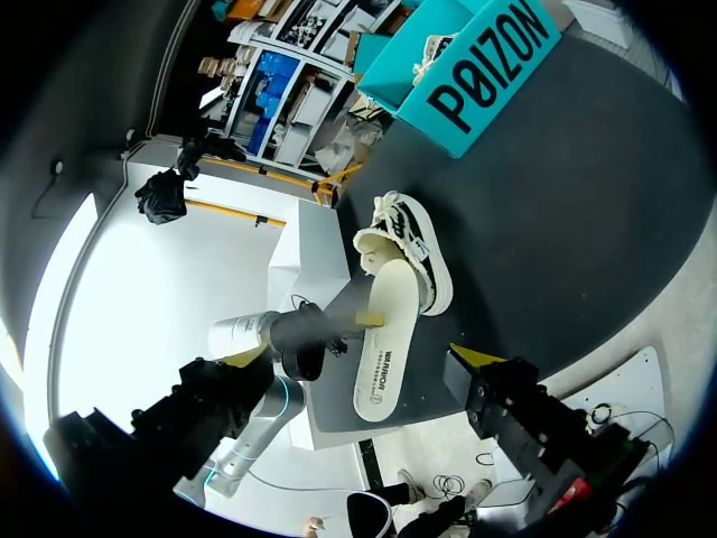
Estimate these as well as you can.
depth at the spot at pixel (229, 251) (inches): 71
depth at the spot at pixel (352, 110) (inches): 68
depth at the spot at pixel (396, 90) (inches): 19
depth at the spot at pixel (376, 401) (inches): 10
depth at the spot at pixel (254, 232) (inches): 82
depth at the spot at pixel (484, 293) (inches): 12
